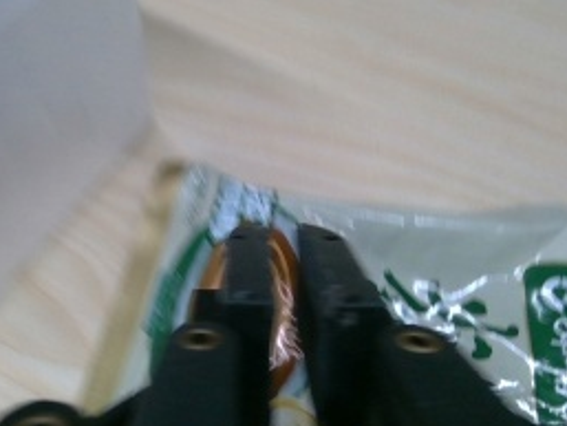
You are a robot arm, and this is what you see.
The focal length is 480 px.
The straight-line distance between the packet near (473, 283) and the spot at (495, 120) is 8.0 centimetres.
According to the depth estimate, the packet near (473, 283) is 16.7 centimetres from the camera.
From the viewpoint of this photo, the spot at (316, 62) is 22.3 centimetres away.
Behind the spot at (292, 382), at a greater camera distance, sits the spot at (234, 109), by 8.1 centimetres.
